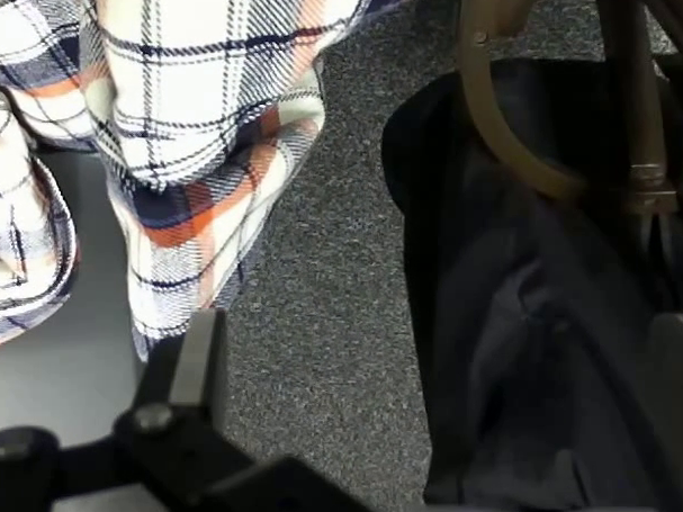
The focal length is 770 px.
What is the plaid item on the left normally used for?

Wearing as clothing

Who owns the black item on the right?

The photo can't tell me who owns it.

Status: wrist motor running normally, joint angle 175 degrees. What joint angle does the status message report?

175 degrees

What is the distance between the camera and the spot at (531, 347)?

421 millimetres

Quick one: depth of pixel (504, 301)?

442 millimetres

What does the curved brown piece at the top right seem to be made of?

It seems to be made of wood.

